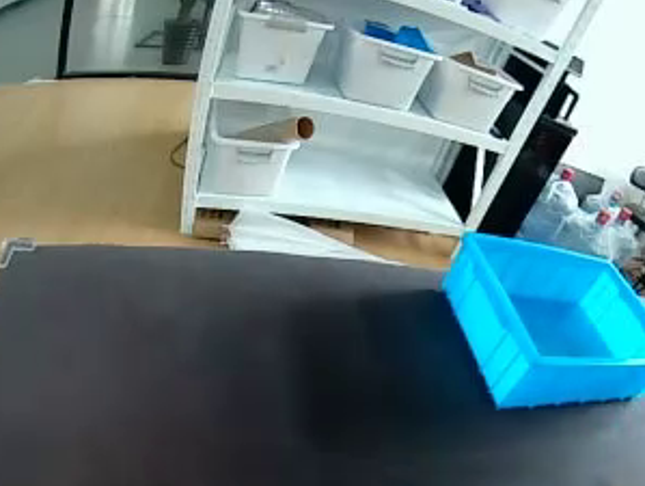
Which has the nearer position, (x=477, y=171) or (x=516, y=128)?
(x=516, y=128)

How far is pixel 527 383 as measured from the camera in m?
0.335

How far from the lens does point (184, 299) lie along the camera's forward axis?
0.384 meters

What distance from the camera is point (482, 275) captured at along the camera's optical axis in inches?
15.77

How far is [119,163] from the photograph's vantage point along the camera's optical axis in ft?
6.503

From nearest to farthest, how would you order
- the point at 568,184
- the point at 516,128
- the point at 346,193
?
the point at 516,128, the point at 346,193, the point at 568,184

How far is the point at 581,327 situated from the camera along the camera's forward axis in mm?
478

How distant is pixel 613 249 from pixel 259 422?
1.845m

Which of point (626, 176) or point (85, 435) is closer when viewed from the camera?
point (85, 435)

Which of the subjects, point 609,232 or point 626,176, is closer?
point 609,232

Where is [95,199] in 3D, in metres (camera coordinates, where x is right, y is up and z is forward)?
(-0.959, 0.227, 1.750)

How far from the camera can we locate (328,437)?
0.304 metres

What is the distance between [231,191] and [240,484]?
4.609ft

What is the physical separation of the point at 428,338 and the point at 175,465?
254 millimetres

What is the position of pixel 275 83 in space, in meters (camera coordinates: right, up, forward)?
(-0.172, 0.516, 1.405)

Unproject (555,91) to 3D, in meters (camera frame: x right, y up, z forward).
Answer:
(0.883, 0.662, 1.609)

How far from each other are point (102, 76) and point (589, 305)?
10.690 feet

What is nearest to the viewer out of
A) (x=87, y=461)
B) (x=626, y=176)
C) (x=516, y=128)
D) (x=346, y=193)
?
(x=87, y=461)

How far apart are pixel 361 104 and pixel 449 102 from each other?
0.999 feet

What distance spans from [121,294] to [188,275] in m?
0.066

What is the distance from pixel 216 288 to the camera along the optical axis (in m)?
0.403

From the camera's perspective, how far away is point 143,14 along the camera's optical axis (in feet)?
8.249

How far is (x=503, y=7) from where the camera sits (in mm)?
1298
